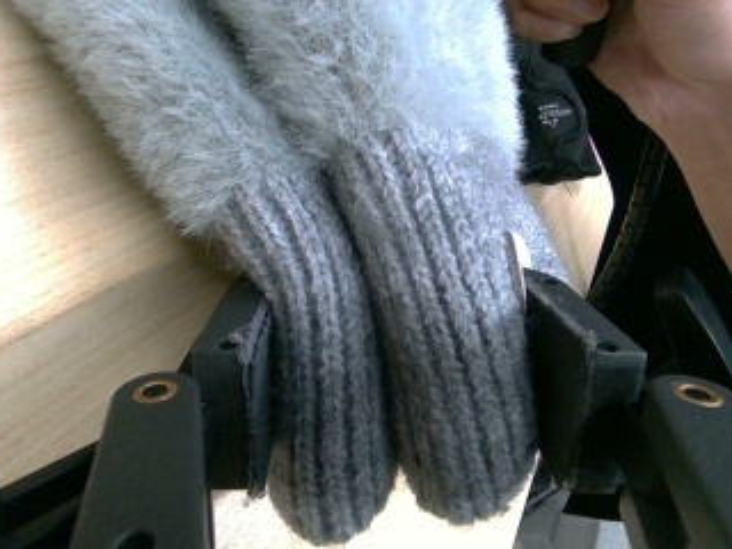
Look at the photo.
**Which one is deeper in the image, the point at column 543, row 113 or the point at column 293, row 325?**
point at column 543, row 113

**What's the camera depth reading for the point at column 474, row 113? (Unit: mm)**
95

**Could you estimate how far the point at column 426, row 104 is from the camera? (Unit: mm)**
89

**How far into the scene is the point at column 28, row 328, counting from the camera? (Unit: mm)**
86

